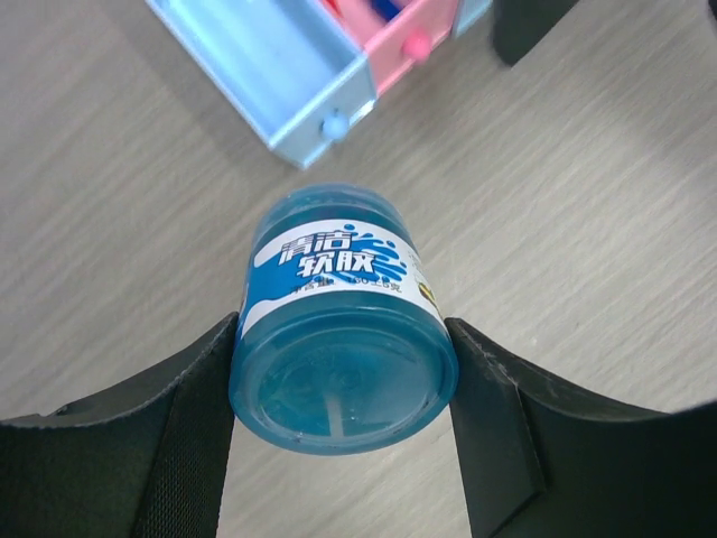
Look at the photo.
Between point 588,286 and point 308,112, the greater distance from the camera belongs to point 588,286.
Between point 560,336 and point 352,304, the greater distance from the camera belongs to point 560,336.
Point 362,511 appears at a camera distance of 329 mm.
The depth of point 63,221 is 340 mm.
The camera depth at point 481,170 is 317 mm.
